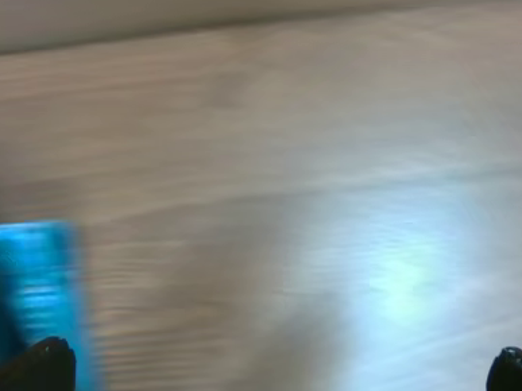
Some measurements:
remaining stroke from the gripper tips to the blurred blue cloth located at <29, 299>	19cm
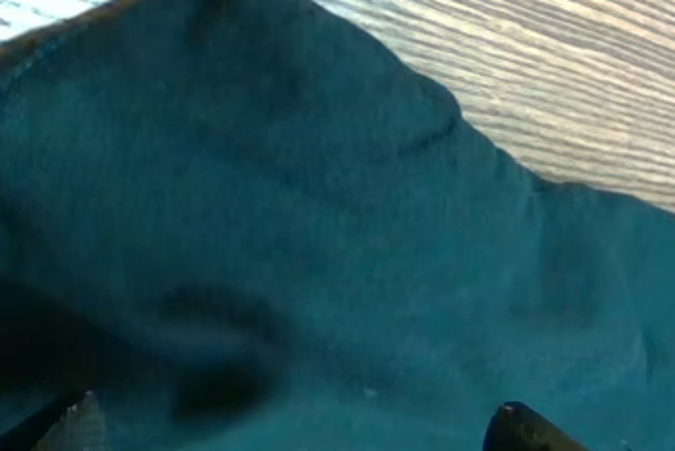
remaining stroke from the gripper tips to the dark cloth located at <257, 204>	6cm
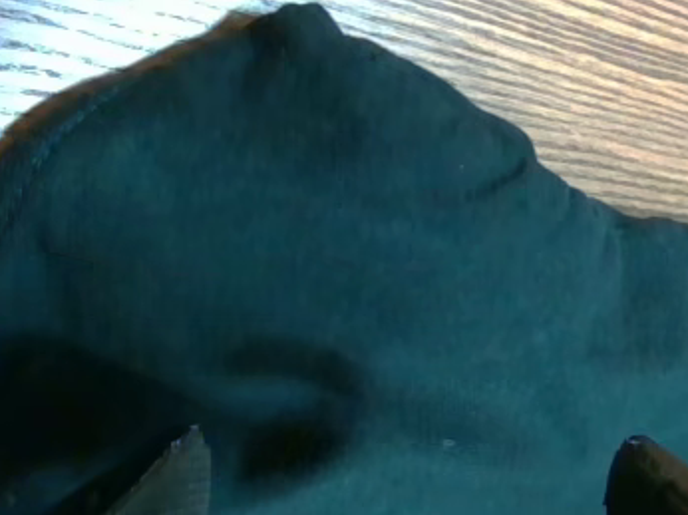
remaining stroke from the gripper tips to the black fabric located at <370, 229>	7cm
